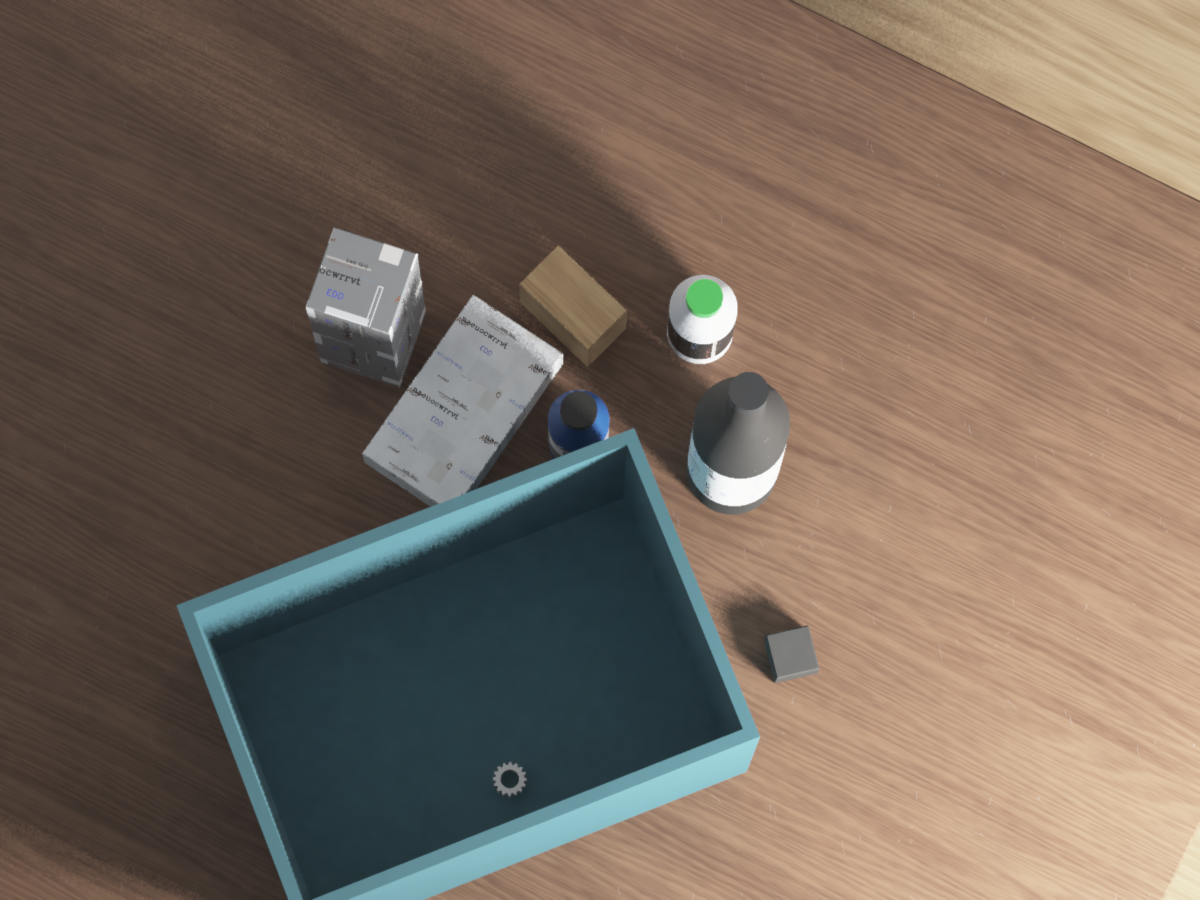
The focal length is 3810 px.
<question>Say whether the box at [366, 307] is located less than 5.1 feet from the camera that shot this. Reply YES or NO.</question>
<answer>NO</answer>
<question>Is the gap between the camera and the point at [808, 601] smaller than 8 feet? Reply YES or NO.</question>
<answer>NO</answer>
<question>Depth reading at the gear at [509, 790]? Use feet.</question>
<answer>10.2</answer>
